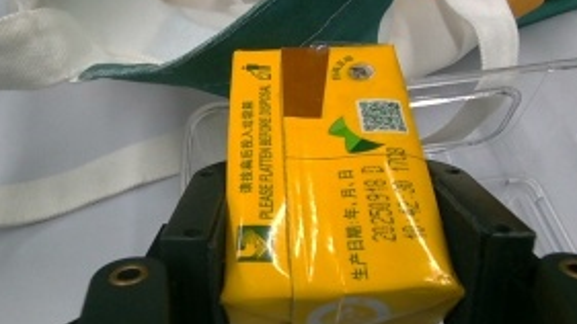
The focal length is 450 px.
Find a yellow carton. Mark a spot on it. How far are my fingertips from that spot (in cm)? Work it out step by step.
Where the fingertips would meet: pixel (322, 189), depth ≈ 11.2 cm
Yellow carton: pixel (343, 290), depth ≈ 7.2 cm
Forward = object depth − fingertip depth = 7.2 − 11.2 = -4.0 cm
Right of the fingertips ≈ 0.0 cm
Down from the fingertips ≈ 1.4 cm
Straight-line distance = √(forward² + right² + down²) = √((-4.0)² + 0.0² + 1.4²) = 4.2 cm
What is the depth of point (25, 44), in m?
0.136
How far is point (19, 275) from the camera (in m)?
0.195
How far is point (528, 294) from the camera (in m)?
0.071
